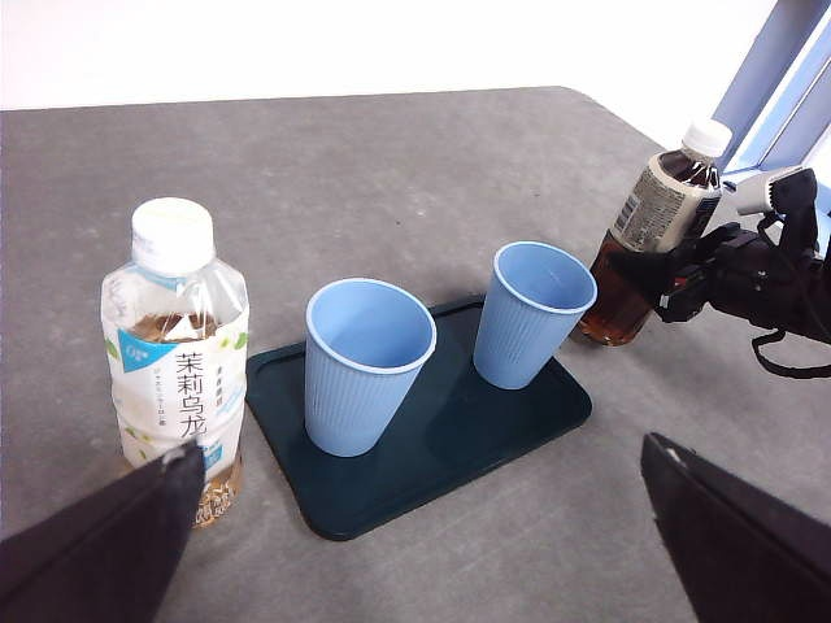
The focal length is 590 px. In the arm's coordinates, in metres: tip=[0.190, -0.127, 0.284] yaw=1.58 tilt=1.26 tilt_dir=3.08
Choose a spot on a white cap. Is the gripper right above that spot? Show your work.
White cap: pixel (172, 226)
Where the gripper would land: below the picture
Gap right in the picture ≈ -0.097 m
Gap up in the picture ≈ 0.131 m
Picture right, in the arm's axes = (cos(yaw), sin(yaw)) = (cos(1.58), sin(1.58)) = (-0.009, 1.000)
Picture up, in the arm's axes = (-sin(yaw), cos(yaw)) = (-1.000, -0.009)
Move = gap right × picture right + gap up × picture up = -0.097 × (-0.009, 1.000) + 0.131 × (-1.000, -0.009) = (-0.130, -0.098) m
Target = tip + move = (0.190, -0.127) + (-0.130, -0.098) = (0.060, -0.225) m
Length of the move = √((-0.130)² + (-0.098)²) = 0.163 m
Lined up (within 0.02 m)? 0.163 ≥ 0.02, so no
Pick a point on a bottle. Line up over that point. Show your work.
Bottle: pixel (174, 305)
Where the gripper would land: below the picture
Gap right in the picture ≈ -0.094 m
Gap up in the picture ≈ 0.120 m
Picture right, in the arm's axes = (cos(yaw), sin(yaw)) = (cos(1.58), sin(1.58)) = (-0.009, 1.000)
Picture up, in the arm's axes = (-sin(yaw), cos(yaw)) = (-1.000, -0.009)
Move = gap right × picture right + gap up × picture up = -0.094 × (-0.009, 1.000) + 0.120 × (-1.000, -0.009) = (-0.119, -0.095) m
Target = tip + move = (0.190, -0.127) + (-0.119, -0.095) = (0.071, -0.222) m
Length of the move = √((-0.119)² + (-0.095)²) = 0.152 m
Lined up already (within 0.02 m)? 0.152 ≥ 0.02, so no
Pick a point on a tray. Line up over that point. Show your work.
Tray: pixel (457, 427)
Where the gripper would land: below the picture
Gap right in the picture ≈ 0.078 m
Gap up in the picture ≈ 0.231 m
Picture right, in the arm's axes = (cos(yaw), sin(yaw)) = (cos(1.58), sin(1.58)) = (-0.009, 1.000)
Picture up, in the arm's axes = (-sin(yaw), cos(yaw)) = (-1.000, -0.009)
Move = gap right × picture right + gap up × picture up = 0.078 × (-0.009, 1.000) + 0.231 × (-1.000, -0.009) = (-0.232, 0.076) m
Target = tip + move = (0.190, -0.127) + (-0.232, 0.076) = (-0.042, -0.051) m
Length of the move = √((-0.232)² + 0.076²) = 0.244 m
Lined up already (within 0.02 m)? 0.244 ≥ 0.02, so no
